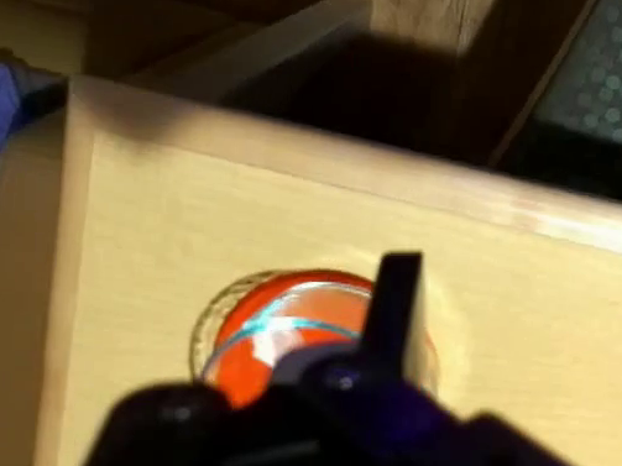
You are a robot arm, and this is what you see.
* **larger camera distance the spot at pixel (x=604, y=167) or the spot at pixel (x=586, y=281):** the spot at pixel (x=604, y=167)
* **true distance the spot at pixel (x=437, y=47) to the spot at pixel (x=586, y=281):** 82.5 cm
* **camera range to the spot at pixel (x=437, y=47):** 134.5 cm
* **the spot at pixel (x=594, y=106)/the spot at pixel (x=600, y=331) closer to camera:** the spot at pixel (x=600, y=331)
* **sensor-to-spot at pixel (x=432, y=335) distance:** 62.1 cm
